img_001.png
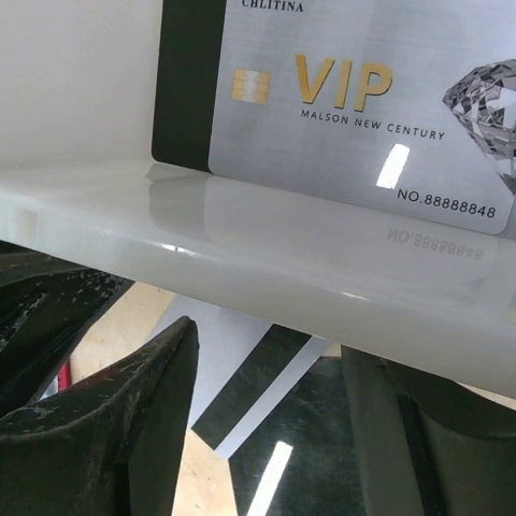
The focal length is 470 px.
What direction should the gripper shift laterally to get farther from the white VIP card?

Left

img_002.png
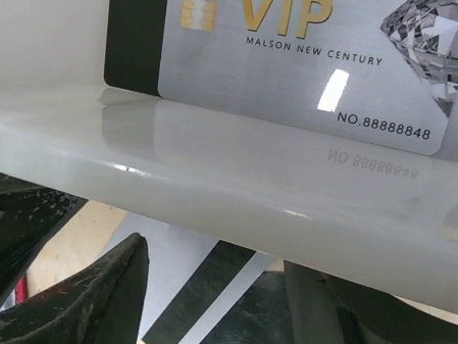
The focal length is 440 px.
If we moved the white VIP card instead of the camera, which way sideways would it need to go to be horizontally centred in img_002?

Left

